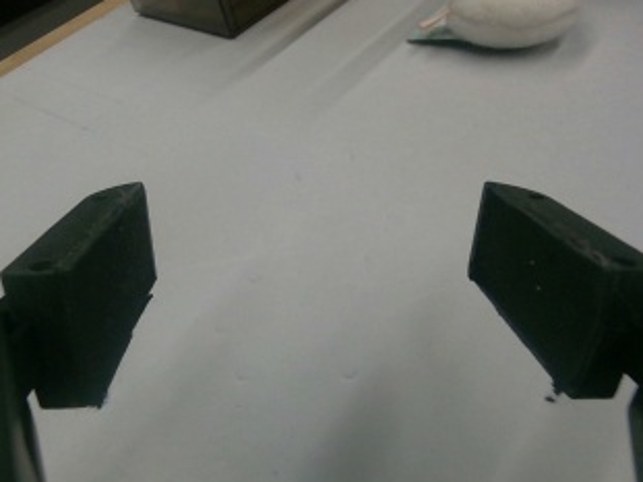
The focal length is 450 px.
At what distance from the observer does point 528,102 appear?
220mm

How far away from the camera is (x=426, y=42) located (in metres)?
0.271

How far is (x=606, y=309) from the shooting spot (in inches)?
2.93

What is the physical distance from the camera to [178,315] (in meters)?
0.170

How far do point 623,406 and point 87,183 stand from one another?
248 mm

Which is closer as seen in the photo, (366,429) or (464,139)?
(366,429)

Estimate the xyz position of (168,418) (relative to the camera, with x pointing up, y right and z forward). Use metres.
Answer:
(-0.059, -0.050, 0.144)

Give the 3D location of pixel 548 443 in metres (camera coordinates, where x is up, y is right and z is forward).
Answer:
(-0.055, 0.061, 0.125)

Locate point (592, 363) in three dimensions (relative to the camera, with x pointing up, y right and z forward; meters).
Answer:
(-0.021, 0.046, 0.079)

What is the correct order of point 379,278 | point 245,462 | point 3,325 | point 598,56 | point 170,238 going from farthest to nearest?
point 598,56 → point 170,238 → point 379,278 → point 245,462 → point 3,325

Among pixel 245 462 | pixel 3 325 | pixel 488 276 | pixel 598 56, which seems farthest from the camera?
pixel 598 56

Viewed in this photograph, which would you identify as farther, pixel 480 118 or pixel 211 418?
pixel 480 118

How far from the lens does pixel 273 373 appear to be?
0.489 feet

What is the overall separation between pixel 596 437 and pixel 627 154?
0.119 metres

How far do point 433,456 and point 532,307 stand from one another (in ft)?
0.197

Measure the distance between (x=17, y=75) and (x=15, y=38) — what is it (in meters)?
1.422

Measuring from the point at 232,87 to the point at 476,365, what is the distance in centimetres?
21.4

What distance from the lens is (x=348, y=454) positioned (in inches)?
5.12

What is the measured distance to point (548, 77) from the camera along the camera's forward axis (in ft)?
0.754

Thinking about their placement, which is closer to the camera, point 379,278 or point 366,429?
point 366,429

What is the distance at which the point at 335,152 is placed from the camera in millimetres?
219

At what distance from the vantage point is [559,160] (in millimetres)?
193

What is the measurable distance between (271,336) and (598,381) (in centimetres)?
10.2
